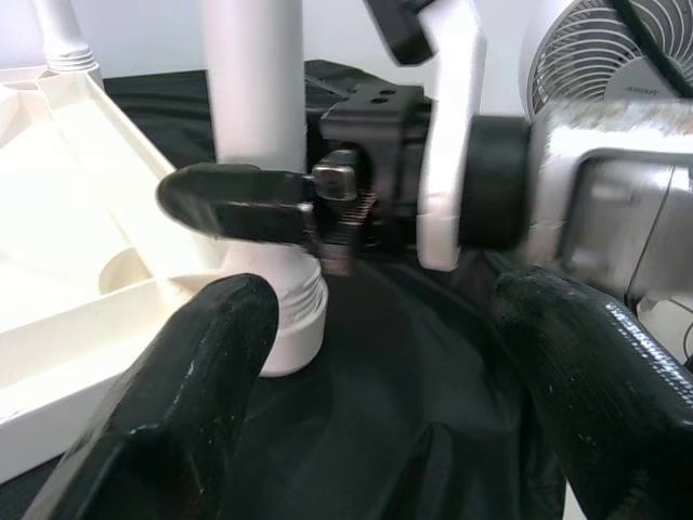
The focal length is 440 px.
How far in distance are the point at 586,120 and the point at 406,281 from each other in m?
0.182

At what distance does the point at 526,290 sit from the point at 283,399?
0.154 meters

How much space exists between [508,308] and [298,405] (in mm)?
143

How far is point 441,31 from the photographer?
12.3 centimetres

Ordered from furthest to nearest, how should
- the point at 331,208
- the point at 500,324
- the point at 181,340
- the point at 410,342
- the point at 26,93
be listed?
1. the point at 26,93
2. the point at 410,342
3. the point at 331,208
4. the point at 500,324
5. the point at 181,340

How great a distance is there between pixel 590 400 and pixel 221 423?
0.184ft

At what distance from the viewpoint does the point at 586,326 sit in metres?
0.070

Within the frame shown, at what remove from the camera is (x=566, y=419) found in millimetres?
73

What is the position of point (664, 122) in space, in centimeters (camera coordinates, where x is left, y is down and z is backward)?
(-7.9, -3.5, -11.0)

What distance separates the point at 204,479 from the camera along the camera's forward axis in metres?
0.062

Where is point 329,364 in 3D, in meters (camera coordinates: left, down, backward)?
(0.011, 0.054, -0.230)

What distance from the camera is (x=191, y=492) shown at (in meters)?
0.060

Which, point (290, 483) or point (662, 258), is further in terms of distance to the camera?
point (290, 483)

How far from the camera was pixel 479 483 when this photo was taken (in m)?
0.195

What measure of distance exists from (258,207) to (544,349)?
9.2cm

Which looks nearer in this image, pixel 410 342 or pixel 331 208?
pixel 331 208

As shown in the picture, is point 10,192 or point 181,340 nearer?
point 181,340

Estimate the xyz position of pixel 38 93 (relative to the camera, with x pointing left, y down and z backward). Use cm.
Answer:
(26.8, -14.4, -37.6)

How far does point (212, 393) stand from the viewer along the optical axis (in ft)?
0.210

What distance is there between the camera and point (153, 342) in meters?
0.070

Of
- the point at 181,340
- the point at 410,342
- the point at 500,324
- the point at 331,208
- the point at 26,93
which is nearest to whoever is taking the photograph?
the point at 181,340

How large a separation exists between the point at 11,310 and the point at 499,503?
0.239 metres

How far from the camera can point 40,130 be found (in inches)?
14.37
